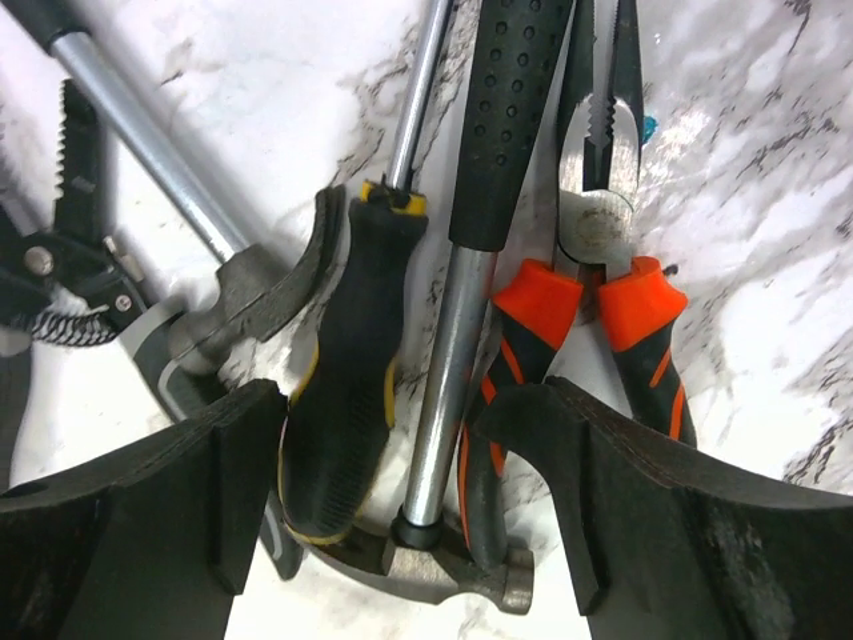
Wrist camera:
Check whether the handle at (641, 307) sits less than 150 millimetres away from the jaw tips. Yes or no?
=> yes
